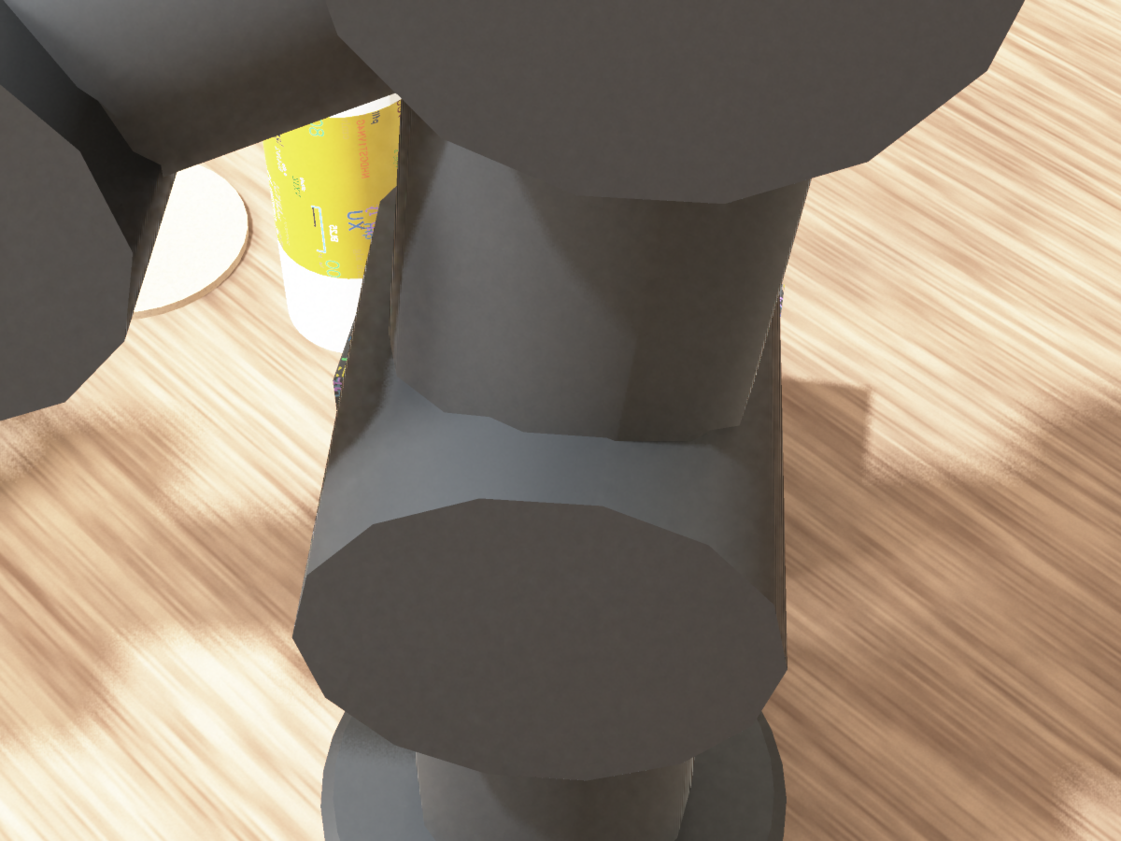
The distance between the camera and the spot at pixel column 1014, row 94 comes out to 79.6 cm.
The distance between the camera and the spot at pixel column 900, row 585 comes out to 61.9 cm.
The distance between the camera and the spot at pixel column 211, row 94 comes out to 30.6 cm.
The distance between the camera and the spot at pixel column 852, row 801 comes out to 56.4 cm.
The distance between the camera and the spot at pixel column 495, row 493 comes out to 34.3 cm.
The distance between the camera and the spot at pixel column 70, row 121 comes out to 30.0 cm.
In camera coordinates, the spot at pixel column 312, row 737 has a depth of 57.8 cm.
Measured in 3D, the distance from the spot at pixel column 900, row 585 to the spot at pixel column 1014, row 94 is 27.9 cm.
